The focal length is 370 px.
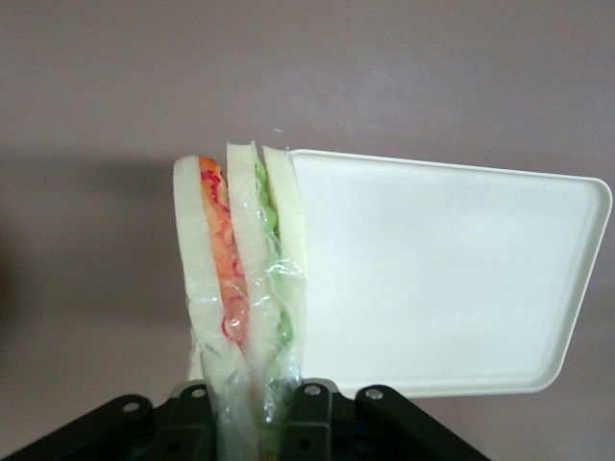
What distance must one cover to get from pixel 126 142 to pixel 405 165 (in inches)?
10.13

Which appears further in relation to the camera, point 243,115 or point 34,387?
point 34,387

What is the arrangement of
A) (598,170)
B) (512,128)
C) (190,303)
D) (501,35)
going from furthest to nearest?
(598,170)
(512,128)
(501,35)
(190,303)

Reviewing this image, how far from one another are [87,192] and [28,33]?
127 mm

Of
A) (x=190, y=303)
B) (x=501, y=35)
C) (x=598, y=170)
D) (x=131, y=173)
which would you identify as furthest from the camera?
(x=598, y=170)

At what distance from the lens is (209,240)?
0.457 feet

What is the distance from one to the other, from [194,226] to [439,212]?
0.303m

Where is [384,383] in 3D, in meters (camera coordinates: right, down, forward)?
(0.087, 0.172, 0.431)

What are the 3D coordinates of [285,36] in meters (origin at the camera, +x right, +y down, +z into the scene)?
(-0.021, -0.172, 0.319)

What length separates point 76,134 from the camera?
1.023 ft

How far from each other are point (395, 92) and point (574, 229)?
26.3 centimetres

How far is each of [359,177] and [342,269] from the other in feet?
0.312

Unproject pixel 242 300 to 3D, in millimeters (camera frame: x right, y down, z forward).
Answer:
(-24, 23, 135)

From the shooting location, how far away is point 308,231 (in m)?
0.366

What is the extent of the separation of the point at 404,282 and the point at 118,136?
0.309 m

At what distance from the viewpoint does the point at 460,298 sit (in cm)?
41.8

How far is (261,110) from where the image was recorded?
1.088ft

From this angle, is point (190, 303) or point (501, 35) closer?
point (190, 303)

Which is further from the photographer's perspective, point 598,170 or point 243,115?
point 598,170

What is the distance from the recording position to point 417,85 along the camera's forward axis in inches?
13.71

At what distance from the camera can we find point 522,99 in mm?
368

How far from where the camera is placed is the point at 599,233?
0.425 metres

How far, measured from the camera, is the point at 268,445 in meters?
0.115
